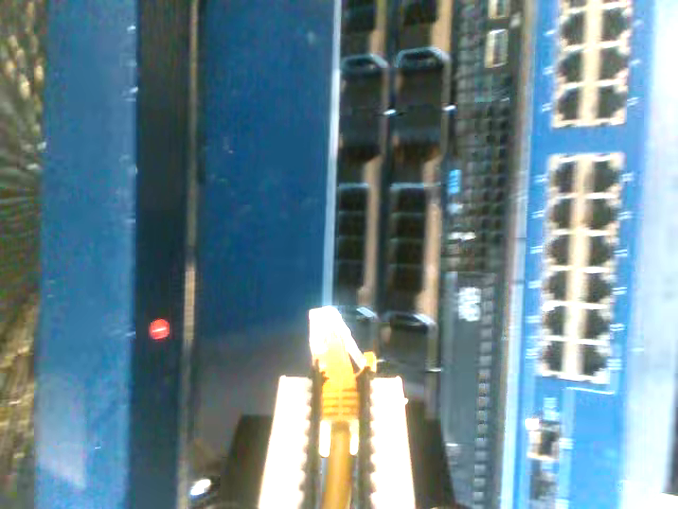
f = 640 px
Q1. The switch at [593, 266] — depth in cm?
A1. 24.8 centimetres

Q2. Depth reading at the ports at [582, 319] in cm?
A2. 25.2 centimetres

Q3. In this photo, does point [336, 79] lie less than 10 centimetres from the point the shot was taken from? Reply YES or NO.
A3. NO

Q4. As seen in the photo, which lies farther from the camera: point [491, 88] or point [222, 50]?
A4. Point [222, 50]

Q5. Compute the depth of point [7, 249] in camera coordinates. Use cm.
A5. 26.9 centimetres

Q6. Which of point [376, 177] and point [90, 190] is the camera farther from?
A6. Point [90, 190]

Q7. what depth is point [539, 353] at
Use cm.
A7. 26.0 centimetres

